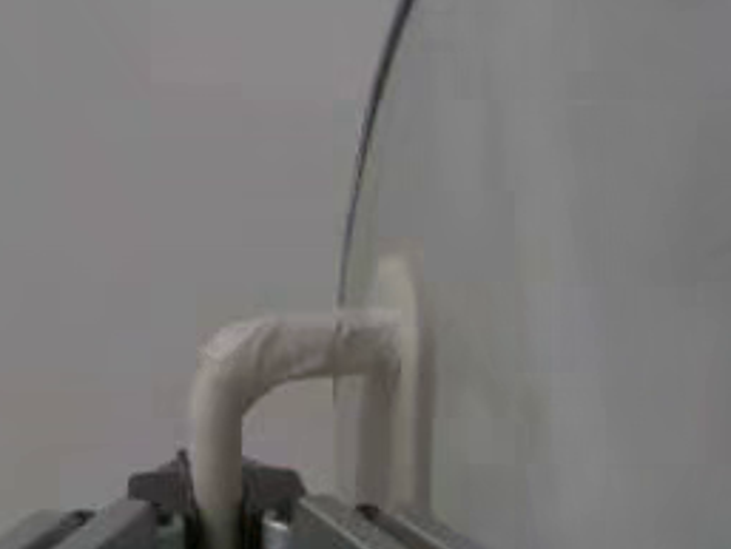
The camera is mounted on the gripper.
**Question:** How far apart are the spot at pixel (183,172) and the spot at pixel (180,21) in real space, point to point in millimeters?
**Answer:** 86 millimeters.

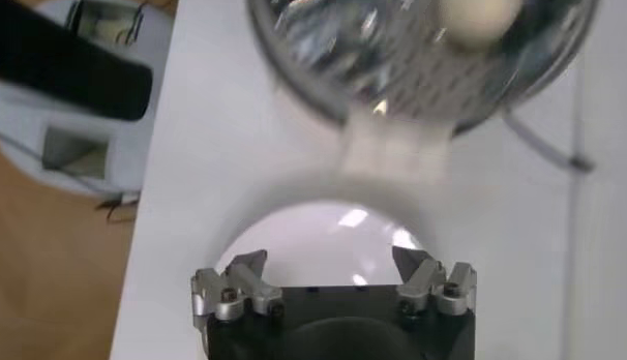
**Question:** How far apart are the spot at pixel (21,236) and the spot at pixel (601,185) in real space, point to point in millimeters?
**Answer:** 1547 millimeters.

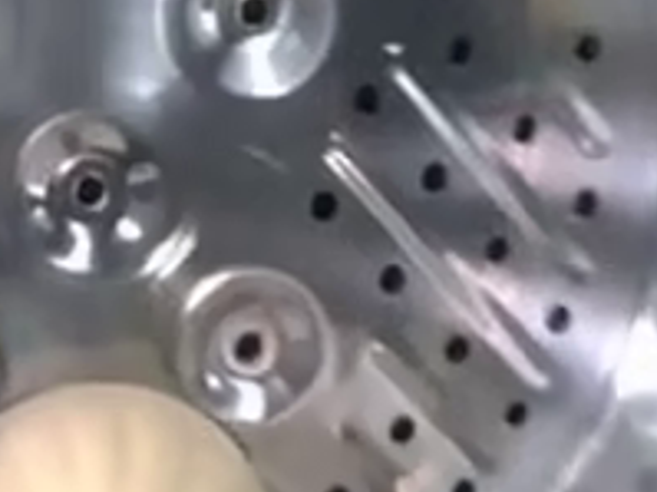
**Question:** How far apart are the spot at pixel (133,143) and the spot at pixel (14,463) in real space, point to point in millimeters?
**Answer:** 74 millimeters.

